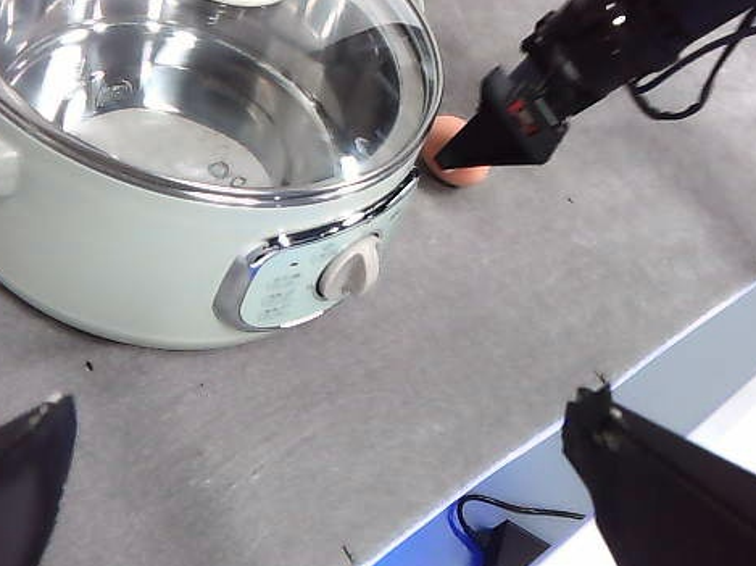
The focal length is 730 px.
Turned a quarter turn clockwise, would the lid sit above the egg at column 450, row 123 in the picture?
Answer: Yes
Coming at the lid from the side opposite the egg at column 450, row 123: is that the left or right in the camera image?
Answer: Left
